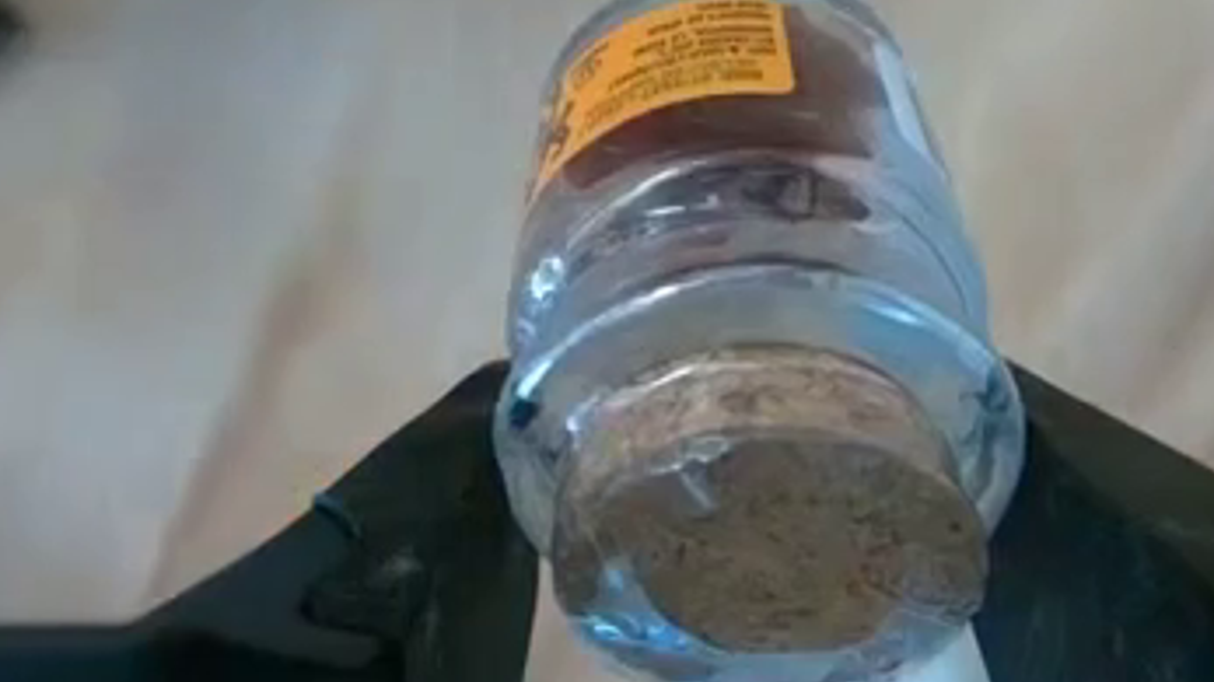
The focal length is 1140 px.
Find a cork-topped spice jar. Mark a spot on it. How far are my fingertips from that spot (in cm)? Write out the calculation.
Where the fingertips would meet: at (735, 399), depth ≈ 11.0 cm
Cork-topped spice jar: at (757, 417), depth ≈ 7.0 cm
Forward = object depth − fingertip depth = 7.0 − 11.0 = -4.0 cm
Right of the fingertips ≈ -0.2 cm
Down from the fingertips ≈ -0.6 cm
Total distance = √(forward² + right² + down²) = √((-4.0)² + (-0.2)² + (-0.6)²) = 4.0 cm
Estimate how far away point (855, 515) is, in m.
0.072
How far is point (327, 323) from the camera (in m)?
0.263
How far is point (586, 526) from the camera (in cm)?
7.4
